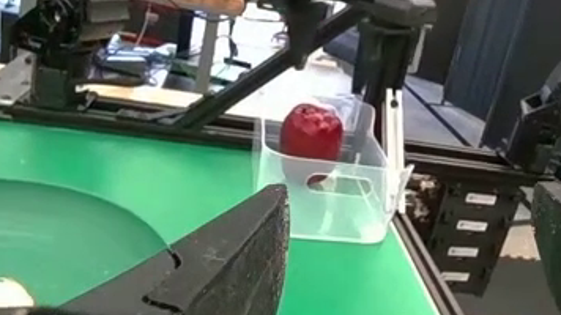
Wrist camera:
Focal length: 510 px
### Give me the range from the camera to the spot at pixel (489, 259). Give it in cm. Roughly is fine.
Estimated at 70 cm.

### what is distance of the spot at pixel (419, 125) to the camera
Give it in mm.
I'd estimate 3292 mm.

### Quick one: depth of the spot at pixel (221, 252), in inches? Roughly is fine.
It's roughly 3 in from the lens.

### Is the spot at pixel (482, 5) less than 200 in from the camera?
Yes.

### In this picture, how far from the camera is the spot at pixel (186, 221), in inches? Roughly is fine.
The spot at pixel (186, 221) sits about 18 in away.

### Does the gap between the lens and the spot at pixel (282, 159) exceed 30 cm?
Yes.

